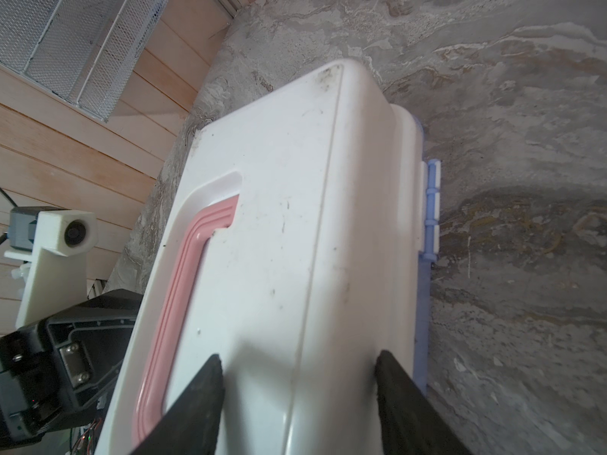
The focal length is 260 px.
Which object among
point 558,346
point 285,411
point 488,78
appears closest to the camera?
point 285,411

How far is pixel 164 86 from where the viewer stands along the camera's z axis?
0.605 m

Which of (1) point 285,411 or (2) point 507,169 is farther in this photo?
(2) point 507,169

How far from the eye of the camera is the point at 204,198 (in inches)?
5.87

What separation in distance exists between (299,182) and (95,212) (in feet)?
2.261

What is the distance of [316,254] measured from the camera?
0.285 ft

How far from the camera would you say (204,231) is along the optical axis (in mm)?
142

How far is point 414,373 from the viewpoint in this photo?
0.455 feet

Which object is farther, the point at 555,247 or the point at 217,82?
the point at 217,82

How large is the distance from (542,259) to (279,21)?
0.500 meters

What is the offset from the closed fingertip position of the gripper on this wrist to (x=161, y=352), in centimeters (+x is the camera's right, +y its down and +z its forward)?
(-7.1, 1.3, 3.8)

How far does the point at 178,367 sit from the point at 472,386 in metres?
0.160

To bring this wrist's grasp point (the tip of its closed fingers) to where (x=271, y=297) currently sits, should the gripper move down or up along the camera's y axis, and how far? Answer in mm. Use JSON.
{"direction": "up", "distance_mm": 25}

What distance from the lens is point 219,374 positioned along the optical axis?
0.284ft

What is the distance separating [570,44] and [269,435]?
0.272 meters

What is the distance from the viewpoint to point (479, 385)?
14.9 centimetres

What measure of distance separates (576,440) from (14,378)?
0.309 meters

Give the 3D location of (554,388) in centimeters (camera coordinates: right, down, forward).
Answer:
(12.5, 7.5, 13.4)

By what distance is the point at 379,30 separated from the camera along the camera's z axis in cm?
28.7

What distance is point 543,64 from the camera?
0.590ft

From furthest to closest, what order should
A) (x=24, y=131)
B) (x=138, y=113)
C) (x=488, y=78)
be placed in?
(x=138, y=113)
(x=24, y=131)
(x=488, y=78)

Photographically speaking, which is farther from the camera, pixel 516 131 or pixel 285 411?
pixel 516 131

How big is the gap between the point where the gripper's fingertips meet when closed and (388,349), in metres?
0.039

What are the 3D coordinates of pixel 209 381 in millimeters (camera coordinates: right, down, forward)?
(-29, 45, 79)

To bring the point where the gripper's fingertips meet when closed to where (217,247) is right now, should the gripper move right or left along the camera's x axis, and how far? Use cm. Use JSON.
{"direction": "left", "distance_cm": 3.7}

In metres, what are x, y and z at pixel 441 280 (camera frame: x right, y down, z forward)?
(0.093, 0.033, 0.176)

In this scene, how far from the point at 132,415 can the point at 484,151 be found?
0.871 ft
